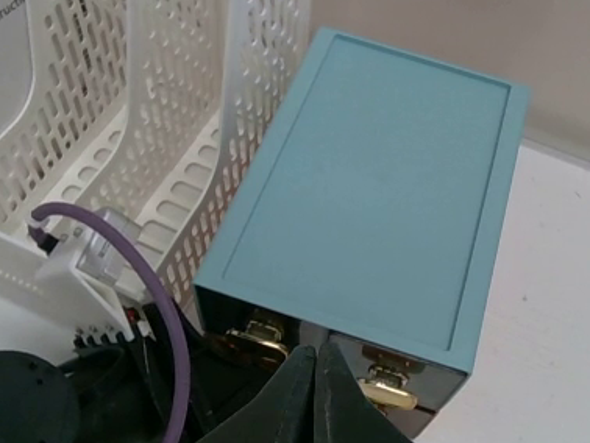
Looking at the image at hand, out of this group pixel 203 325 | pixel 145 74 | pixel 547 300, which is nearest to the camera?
pixel 203 325

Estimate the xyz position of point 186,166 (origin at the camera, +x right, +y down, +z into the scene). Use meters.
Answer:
(-0.098, -0.049, 0.577)

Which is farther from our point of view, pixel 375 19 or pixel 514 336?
pixel 375 19

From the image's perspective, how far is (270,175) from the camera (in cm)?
39.3

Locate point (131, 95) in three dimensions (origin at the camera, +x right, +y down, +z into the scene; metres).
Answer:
(-0.118, -0.091, 0.468)

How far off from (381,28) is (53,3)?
289 mm

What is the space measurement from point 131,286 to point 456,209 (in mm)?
200

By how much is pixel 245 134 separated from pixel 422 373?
23.5 cm

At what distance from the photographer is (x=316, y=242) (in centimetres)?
36.7

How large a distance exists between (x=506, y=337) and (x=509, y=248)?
0.088 metres

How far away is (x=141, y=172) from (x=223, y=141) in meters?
0.108

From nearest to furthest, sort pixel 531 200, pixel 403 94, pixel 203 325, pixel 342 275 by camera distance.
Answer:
pixel 342 275
pixel 203 325
pixel 403 94
pixel 531 200

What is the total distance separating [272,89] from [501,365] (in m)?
0.285

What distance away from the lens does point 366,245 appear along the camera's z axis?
0.368 metres

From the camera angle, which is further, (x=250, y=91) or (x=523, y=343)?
(x=523, y=343)

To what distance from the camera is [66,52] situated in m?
0.511

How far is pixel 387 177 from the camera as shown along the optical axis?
396 millimetres

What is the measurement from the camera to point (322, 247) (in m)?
0.366

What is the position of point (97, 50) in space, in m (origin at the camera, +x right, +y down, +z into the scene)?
(-0.167, -0.144, 0.551)

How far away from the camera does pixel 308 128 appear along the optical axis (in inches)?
16.36

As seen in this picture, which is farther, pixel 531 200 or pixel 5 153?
pixel 531 200

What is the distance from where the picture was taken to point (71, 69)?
1.721 ft

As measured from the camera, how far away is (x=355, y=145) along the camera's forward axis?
0.409m
